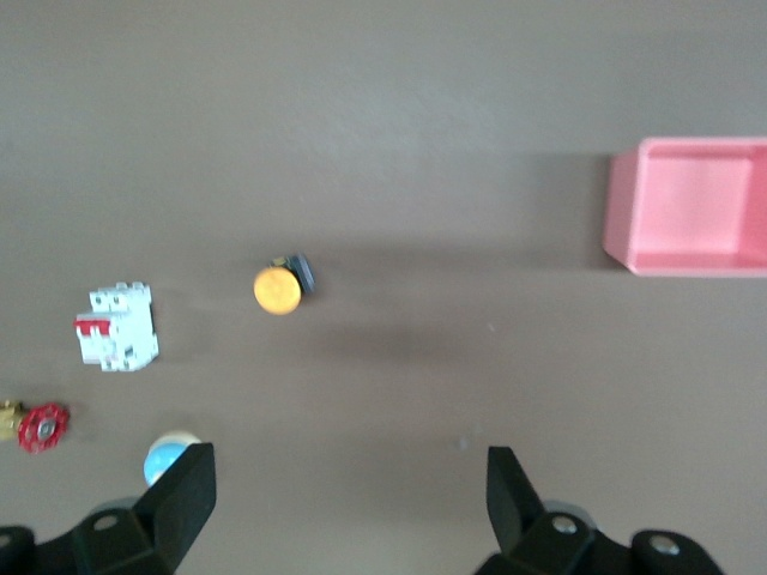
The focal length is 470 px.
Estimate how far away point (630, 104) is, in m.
0.424
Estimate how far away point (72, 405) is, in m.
0.507
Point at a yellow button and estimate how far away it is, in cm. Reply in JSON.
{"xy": [276, 286], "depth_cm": 38.9}
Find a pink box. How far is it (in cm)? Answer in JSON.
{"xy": [688, 197], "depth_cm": 44.0}
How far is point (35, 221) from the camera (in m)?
0.463
